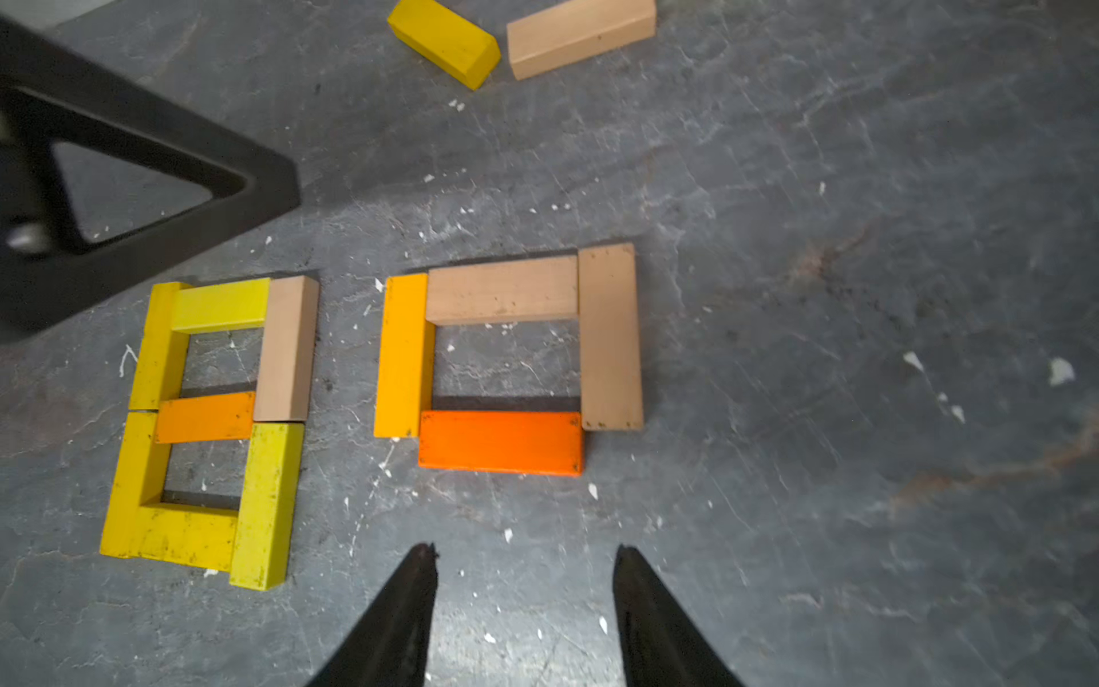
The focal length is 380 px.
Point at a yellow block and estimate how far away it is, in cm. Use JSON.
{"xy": [261, 549], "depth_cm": 22.8}
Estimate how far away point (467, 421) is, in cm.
20.9
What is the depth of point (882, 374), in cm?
17.3
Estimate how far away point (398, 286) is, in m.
0.24
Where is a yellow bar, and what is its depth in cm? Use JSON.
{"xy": [223, 306], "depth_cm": 27.4}
